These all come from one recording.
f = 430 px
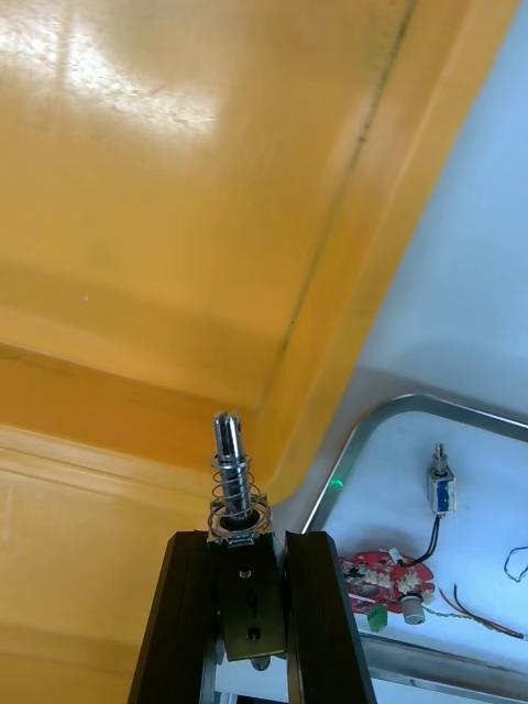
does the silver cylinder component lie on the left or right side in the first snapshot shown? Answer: Right
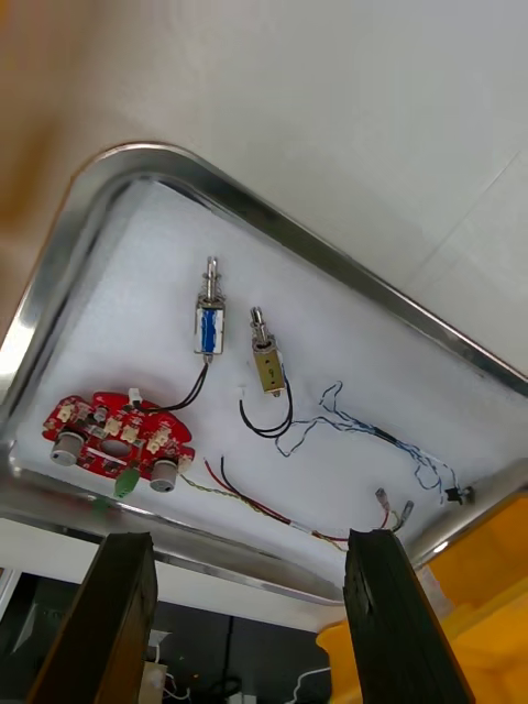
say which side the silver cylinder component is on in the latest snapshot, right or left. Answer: Left
